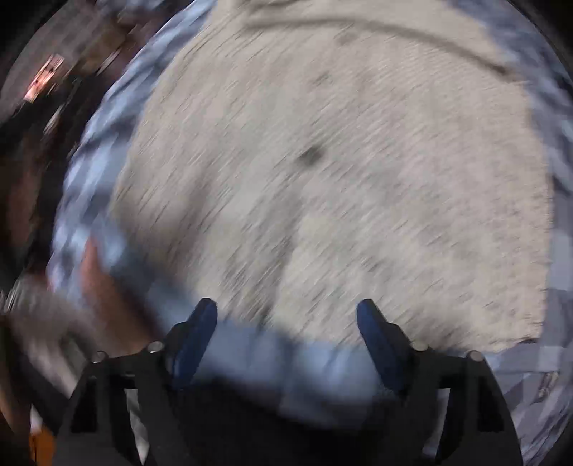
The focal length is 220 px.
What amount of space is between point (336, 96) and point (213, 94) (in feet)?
0.279

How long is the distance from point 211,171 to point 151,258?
7.0 centimetres

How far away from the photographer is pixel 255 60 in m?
0.118

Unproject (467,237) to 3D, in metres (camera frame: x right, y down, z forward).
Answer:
(0.095, -0.005, 0.090)

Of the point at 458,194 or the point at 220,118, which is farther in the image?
the point at 220,118

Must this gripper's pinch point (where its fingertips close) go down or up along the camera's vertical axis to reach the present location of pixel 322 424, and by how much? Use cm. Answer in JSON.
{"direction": "down", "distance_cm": 7.1}

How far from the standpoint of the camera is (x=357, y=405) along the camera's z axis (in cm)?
9.8

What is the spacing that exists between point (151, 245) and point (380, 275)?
13.9 centimetres

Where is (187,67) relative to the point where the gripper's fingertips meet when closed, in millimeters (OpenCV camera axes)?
(-91, -192, 2)

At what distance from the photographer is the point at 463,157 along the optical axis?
9.1cm

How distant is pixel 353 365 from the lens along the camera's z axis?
0.330ft

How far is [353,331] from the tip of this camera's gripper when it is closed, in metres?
0.042

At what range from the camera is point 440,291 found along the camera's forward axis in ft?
0.304

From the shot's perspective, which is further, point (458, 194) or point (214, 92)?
point (214, 92)

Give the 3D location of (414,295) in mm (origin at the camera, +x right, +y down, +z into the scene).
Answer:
(61, 25, 95)

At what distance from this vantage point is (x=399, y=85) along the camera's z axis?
0.324 ft

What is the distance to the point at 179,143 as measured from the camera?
12.8cm

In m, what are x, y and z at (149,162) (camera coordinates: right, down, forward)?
(-0.105, -0.062, 0.134)

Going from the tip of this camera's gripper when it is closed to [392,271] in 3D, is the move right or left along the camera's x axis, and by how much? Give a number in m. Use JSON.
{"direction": "right", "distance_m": 0.048}

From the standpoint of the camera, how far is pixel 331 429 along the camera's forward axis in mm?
99

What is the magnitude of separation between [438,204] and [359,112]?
6.6 cm

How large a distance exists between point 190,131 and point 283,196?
8.6 centimetres

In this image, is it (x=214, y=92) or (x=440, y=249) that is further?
(x=214, y=92)

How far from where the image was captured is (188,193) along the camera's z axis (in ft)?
0.406
